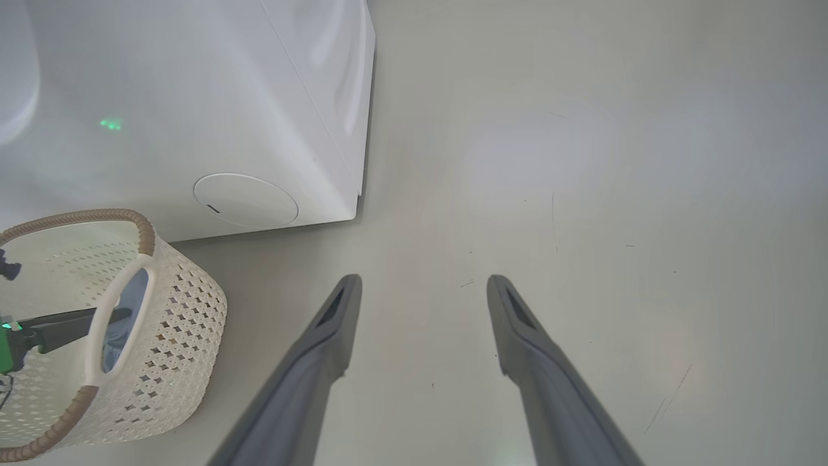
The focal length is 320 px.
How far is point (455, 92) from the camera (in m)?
0.490
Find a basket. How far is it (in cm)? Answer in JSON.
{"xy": [107, 244], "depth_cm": 36.2}
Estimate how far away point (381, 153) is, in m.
0.462
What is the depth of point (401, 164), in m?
0.443
